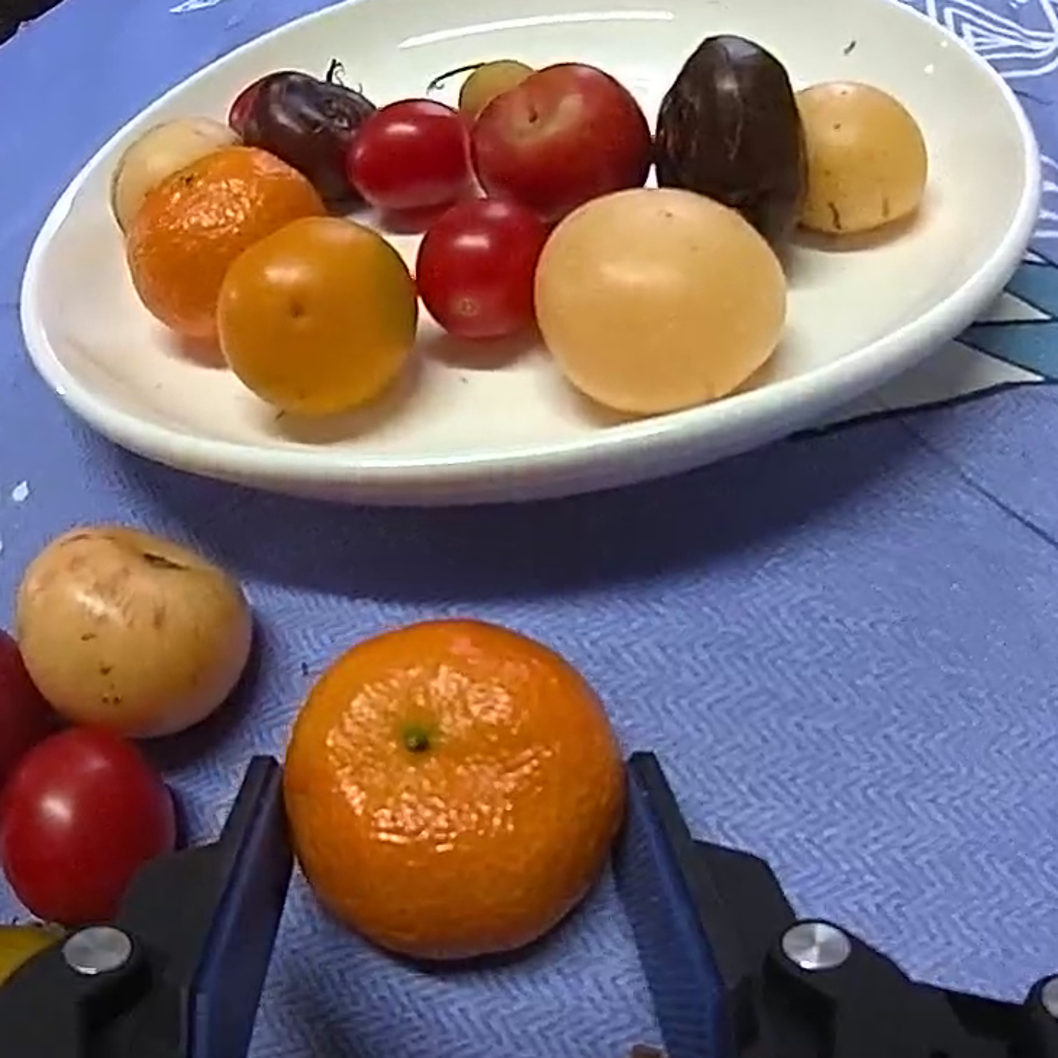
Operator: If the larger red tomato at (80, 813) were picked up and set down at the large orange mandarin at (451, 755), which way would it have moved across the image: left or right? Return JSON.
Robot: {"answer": "right"}
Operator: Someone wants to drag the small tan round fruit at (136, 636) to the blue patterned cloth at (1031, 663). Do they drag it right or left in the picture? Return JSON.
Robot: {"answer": "right"}
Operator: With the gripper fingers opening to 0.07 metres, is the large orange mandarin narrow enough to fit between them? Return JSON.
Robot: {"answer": true}
